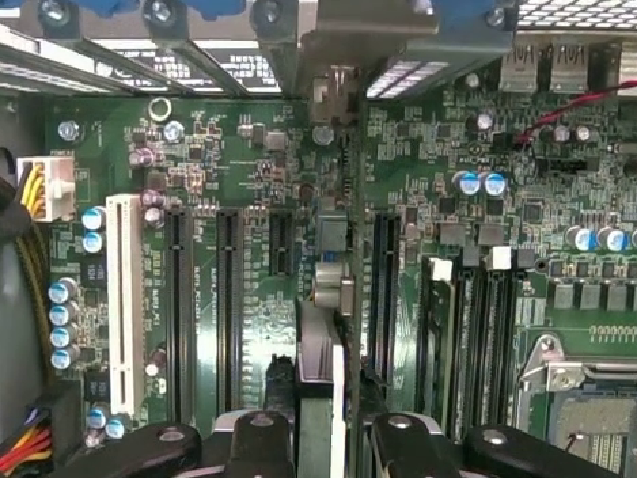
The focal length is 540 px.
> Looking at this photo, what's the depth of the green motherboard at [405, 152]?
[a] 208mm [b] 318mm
a
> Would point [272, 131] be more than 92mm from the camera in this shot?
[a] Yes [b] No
a
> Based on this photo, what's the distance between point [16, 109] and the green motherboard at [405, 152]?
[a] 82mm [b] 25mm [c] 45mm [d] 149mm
d
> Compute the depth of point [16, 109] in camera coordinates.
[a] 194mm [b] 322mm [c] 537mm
a
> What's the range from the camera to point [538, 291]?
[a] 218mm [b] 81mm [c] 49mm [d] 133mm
a
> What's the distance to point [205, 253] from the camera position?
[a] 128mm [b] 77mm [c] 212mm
c
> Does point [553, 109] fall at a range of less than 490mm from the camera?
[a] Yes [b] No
a
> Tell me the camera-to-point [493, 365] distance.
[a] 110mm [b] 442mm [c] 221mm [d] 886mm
c
